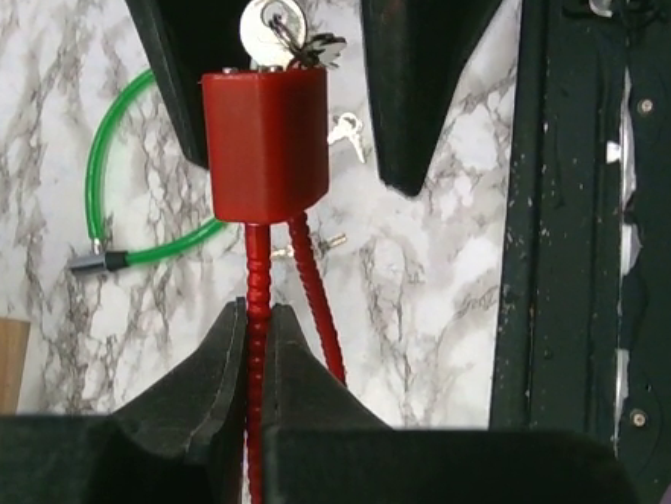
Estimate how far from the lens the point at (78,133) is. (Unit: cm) 61.5 cm
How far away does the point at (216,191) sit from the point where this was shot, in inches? 4.8 in
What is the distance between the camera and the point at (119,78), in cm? 61.3 cm
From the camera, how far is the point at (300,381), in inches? 3.7 in
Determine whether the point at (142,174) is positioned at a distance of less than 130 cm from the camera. yes
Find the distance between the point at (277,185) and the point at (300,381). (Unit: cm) 4.3 cm
